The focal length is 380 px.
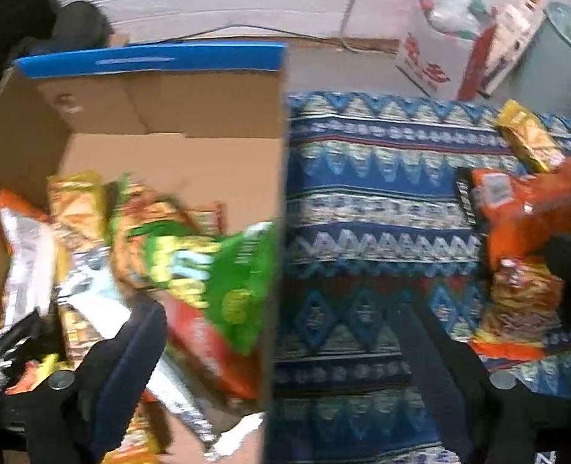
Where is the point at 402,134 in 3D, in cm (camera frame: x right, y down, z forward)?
(11.0, -9.0, 33.5)

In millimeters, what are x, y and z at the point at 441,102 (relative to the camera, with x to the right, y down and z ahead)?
(158, -128, 342)

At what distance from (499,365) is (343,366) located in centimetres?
14.0

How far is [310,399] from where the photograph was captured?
0.246m

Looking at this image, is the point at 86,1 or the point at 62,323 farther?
the point at 86,1

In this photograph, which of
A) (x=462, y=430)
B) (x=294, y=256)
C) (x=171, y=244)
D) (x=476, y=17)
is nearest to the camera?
(x=462, y=430)

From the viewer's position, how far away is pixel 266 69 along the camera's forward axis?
0.802 ft

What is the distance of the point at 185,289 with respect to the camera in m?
0.198

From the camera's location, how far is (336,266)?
10.99 inches

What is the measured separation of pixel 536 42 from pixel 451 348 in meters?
0.960

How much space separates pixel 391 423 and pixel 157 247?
19.8cm

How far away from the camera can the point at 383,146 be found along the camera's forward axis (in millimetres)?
330

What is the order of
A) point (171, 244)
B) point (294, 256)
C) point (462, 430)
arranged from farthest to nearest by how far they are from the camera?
point (294, 256)
point (171, 244)
point (462, 430)

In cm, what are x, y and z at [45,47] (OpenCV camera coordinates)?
(-51.6, -38.3, 61.9)

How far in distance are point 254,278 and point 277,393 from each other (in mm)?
98

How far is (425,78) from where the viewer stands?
2.523 ft

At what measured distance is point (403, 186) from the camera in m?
0.320

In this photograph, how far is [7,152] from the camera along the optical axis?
240 millimetres

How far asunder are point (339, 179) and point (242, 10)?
2.296ft

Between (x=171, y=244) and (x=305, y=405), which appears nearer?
(x=171, y=244)

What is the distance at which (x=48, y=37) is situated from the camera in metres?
0.681

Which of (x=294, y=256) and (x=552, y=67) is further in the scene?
(x=552, y=67)

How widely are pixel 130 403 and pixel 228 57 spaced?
0.222 m
